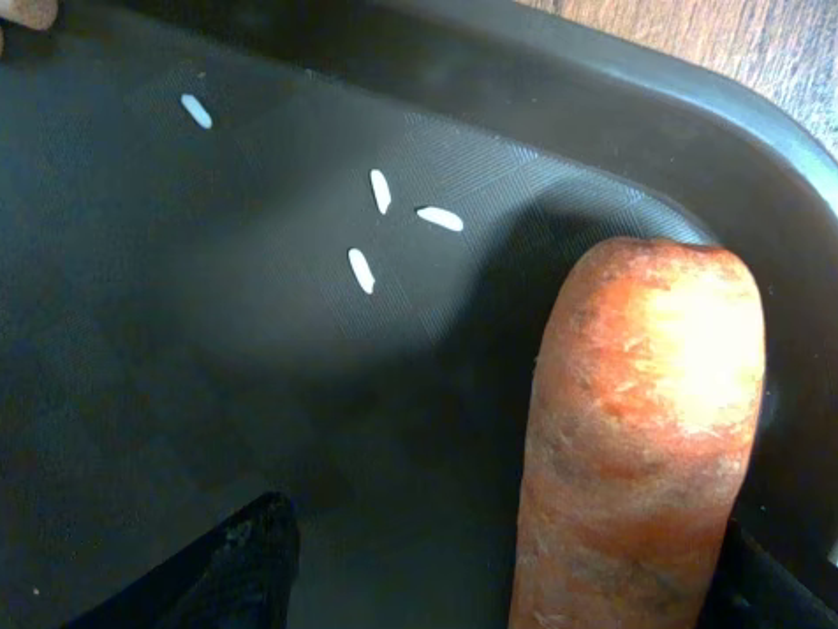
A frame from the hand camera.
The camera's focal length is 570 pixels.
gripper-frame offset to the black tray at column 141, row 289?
left: 2.2 inches, up: 1.4 inches, forward: 0.6 inches
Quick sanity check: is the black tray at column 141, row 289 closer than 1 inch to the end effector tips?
no
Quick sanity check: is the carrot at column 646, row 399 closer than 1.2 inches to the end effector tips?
no
